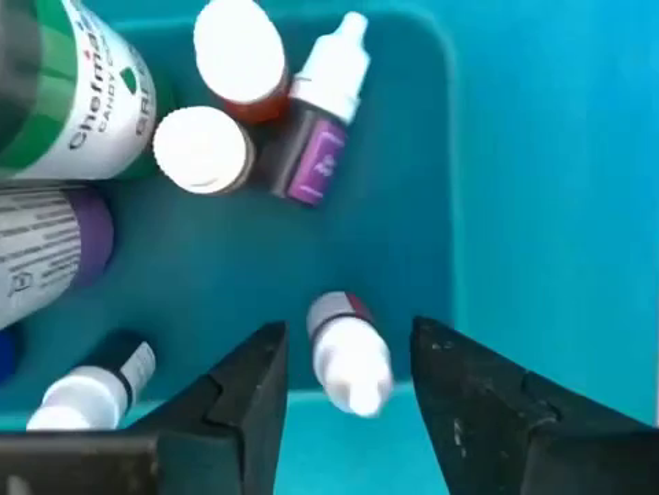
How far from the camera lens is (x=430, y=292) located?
0.416 ft

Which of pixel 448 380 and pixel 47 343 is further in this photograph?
pixel 47 343

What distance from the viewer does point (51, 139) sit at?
68 mm

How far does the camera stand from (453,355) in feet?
0.27

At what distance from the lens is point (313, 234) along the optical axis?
0.12m

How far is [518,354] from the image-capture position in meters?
0.12

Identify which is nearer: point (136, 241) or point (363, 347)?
point (363, 347)

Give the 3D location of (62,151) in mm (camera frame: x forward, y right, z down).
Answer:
(72, -45, -16)

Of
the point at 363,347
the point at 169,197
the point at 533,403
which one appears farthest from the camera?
the point at 169,197

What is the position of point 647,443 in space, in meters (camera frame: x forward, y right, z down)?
(0.042, 0.029, 0.018)

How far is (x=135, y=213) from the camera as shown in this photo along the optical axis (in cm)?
11.9

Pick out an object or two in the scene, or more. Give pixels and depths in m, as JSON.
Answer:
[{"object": "small white-capped food coloring bottle", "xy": [348, 359], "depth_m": 0.085}]

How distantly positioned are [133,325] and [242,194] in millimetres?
49

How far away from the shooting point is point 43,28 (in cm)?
6.0

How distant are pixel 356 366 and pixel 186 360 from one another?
0.07 m

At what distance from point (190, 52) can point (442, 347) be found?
95 millimetres

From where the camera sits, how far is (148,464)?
0.113 ft

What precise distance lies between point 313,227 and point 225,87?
0.05 meters
